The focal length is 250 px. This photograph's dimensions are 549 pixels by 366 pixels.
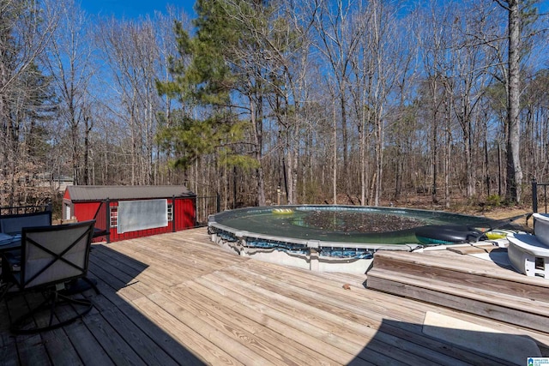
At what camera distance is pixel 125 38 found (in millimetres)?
13641

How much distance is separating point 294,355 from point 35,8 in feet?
38.2

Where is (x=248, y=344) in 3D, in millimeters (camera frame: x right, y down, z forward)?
(-192, 1181, 1839)

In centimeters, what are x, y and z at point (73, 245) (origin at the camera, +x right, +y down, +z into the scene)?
(-183, 57, 228)

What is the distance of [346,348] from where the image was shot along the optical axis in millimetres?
1766

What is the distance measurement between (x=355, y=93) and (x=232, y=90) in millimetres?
6619

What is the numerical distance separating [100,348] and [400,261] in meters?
2.74

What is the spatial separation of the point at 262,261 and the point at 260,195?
6.63 metres

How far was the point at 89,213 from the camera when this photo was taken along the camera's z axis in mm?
5672

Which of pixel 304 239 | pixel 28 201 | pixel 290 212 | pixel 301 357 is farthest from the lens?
pixel 28 201

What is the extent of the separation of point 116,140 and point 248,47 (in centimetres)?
1199

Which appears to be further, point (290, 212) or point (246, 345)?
point (290, 212)

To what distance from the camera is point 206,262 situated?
378cm

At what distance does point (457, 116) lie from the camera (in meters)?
12.9

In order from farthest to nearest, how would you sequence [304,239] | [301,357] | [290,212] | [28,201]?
[28,201], [290,212], [304,239], [301,357]

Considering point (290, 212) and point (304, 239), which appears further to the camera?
point (290, 212)

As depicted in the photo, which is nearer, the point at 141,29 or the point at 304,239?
the point at 304,239

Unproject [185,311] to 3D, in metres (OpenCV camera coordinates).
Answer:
(-0.83, 1.20, 2.34)

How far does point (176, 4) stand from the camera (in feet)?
46.6

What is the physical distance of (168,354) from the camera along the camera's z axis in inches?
69.0

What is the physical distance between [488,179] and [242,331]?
17.3 m

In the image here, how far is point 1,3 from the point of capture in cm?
710

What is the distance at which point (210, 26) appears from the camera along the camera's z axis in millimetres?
9102
